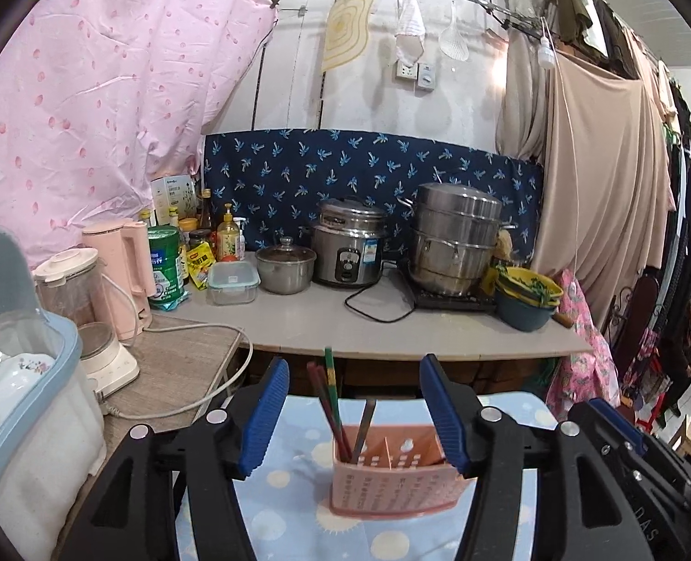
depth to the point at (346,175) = 40.7 inches
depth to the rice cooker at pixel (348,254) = 33.5 inches
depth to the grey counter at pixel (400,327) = 28.5 inches
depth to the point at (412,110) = 40.8 inches
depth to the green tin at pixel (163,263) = 24.2 inches
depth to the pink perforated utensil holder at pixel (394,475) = 9.4 inches
